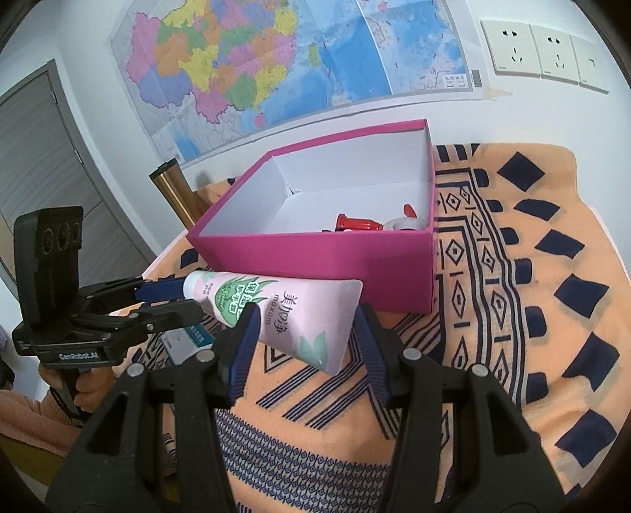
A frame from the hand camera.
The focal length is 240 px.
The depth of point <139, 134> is 676 millimeters.
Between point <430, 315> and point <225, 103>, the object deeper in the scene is point <225, 103>.
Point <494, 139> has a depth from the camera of 265 millimeters.
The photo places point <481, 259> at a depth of 216 millimeters.
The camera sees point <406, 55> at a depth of 251 millimeters.
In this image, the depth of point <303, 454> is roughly 144 millimeters.
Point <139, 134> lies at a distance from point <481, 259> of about 1029 millimeters.
